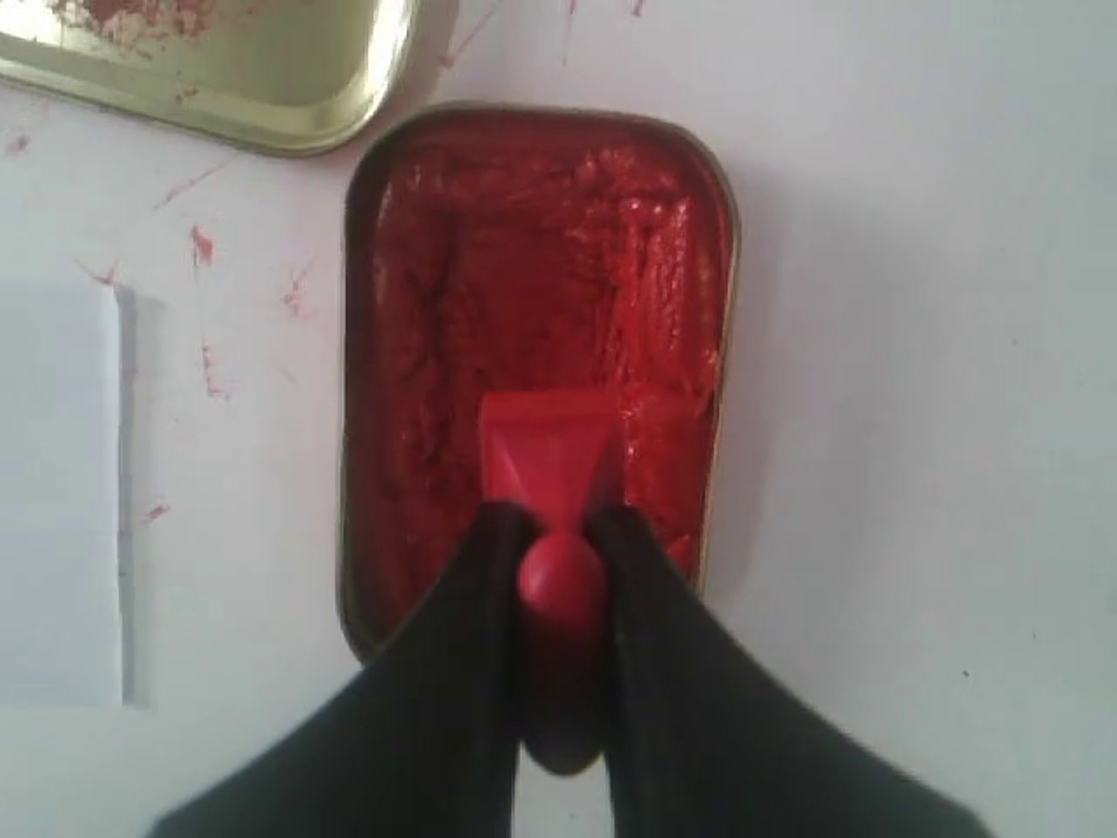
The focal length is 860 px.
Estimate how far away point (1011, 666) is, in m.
0.223
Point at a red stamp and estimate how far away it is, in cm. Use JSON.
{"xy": [547, 467], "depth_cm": 11.1}
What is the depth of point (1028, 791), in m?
0.228
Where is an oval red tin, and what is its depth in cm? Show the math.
Position in the image: (526, 124)
Opposite edges: (344, 378), (721, 386)
Span in pixels = √((721 - 344)² + (386 - 378)²) = 377 px
Actual span ≈ 8.7 cm
Distance = focal length × actual span / span in pixels = 860 × 8.7 / 377 = 19.8 cm
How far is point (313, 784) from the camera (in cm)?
6.6
